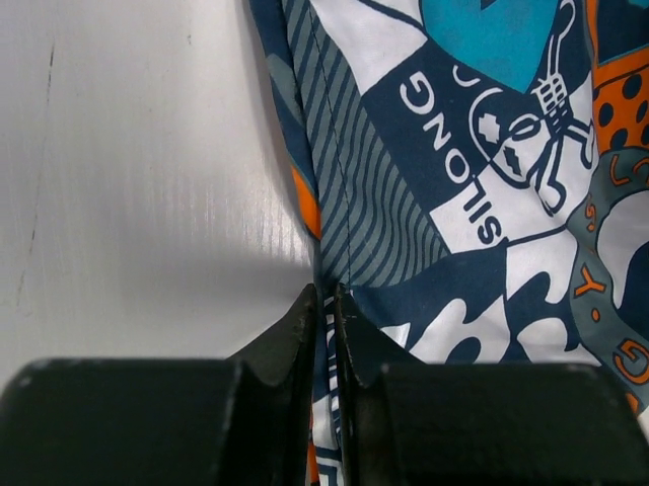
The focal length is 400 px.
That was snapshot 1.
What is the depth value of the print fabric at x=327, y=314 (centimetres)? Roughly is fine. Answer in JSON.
{"answer_cm": 15}

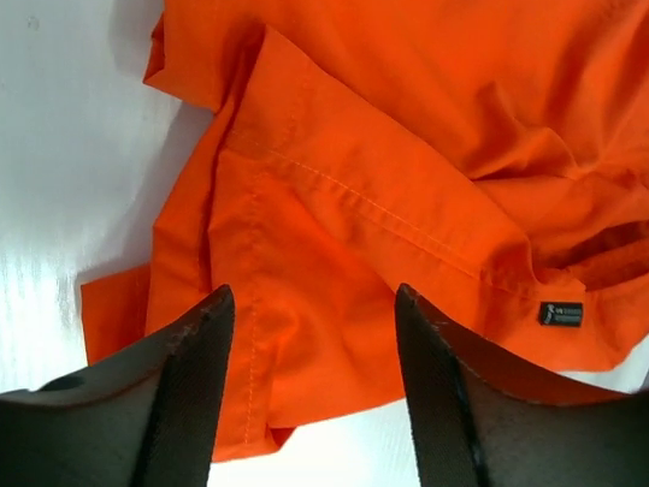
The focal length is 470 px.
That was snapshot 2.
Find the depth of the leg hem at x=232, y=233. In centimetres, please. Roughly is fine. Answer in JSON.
{"answer_cm": 20}

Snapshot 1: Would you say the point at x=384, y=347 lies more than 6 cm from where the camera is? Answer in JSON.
{"answer": true}

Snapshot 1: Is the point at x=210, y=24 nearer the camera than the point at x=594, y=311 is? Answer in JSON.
{"answer": true}

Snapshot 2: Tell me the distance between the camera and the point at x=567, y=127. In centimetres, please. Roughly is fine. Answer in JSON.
{"answer_cm": 28}

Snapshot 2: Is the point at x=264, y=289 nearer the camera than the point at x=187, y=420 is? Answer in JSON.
{"answer": false}

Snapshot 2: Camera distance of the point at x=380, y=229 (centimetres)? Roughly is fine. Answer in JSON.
{"answer_cm": 22}

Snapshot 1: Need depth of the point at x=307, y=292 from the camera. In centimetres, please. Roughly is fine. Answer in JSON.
{"answer_cm": 13}

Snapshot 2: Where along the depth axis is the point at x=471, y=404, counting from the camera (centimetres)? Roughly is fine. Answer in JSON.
{"answer_cm": 8}

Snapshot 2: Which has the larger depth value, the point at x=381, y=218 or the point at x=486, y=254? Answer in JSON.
{"answer": "point at x=486, y=254"}

